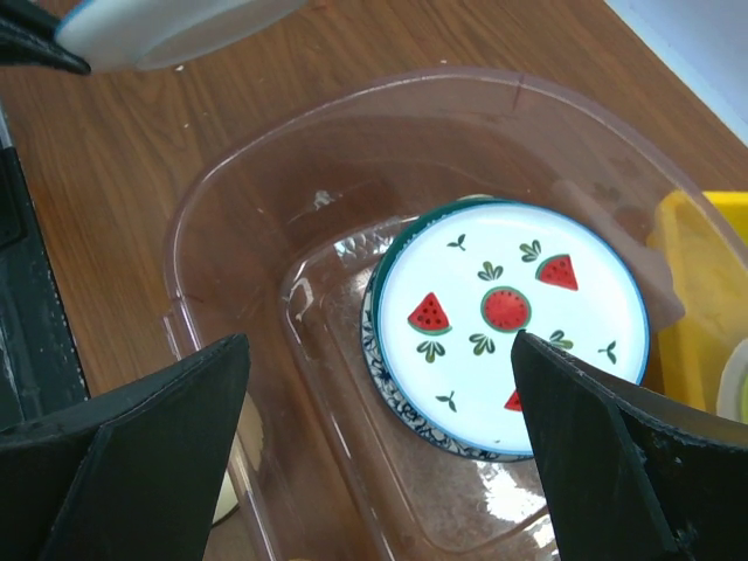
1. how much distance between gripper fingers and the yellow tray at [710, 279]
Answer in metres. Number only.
0.262
